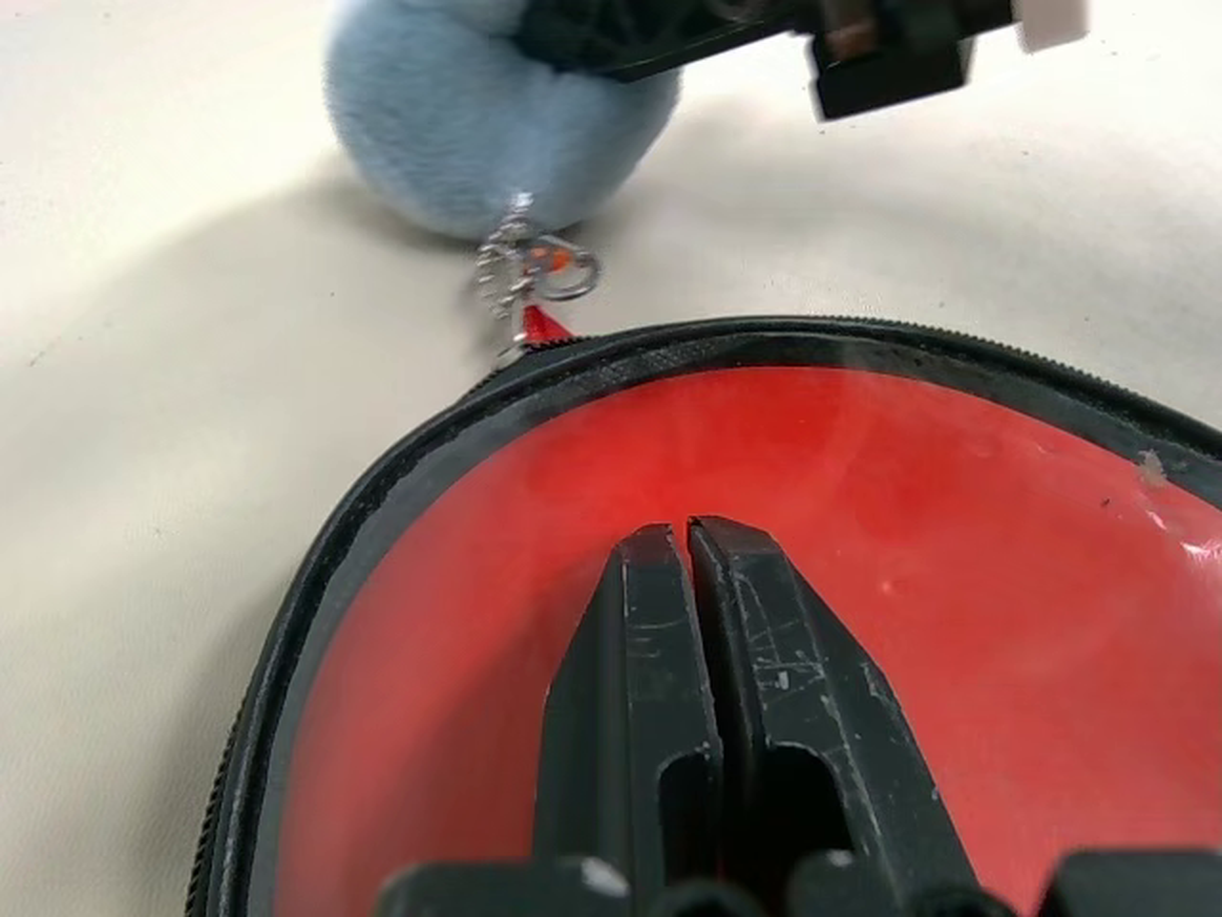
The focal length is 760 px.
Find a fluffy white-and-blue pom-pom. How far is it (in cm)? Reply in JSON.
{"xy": [455, 125], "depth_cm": 16.3}
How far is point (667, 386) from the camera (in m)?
0.133
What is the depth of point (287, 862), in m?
0.082
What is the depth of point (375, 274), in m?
0.188
